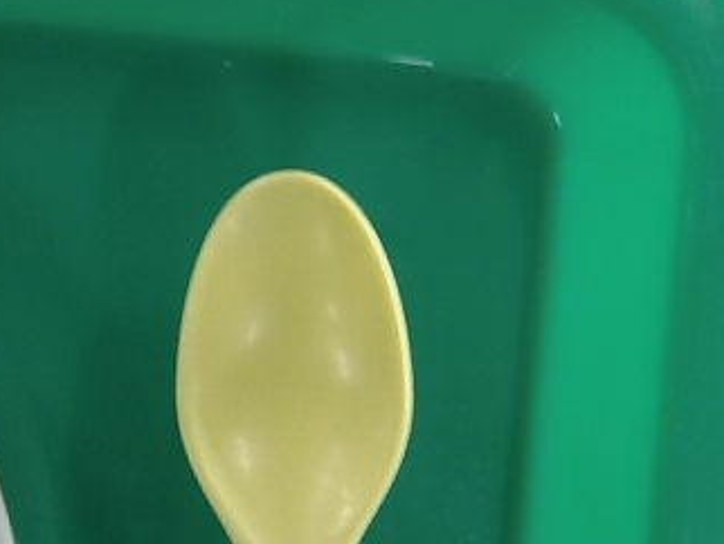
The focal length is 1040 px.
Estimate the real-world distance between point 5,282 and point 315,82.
6.5 cm
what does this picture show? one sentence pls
A yellow spoon, its handle out of frame, is seen against a green tray with a raised, rounded edge.
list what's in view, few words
yellow spoon, green tray
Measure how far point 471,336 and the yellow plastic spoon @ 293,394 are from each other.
4.4 cm
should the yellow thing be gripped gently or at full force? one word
Gently
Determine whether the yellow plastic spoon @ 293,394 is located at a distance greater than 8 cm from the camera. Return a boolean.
true
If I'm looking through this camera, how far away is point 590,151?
18.9 cm
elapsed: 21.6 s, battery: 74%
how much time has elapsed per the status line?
21.6 s
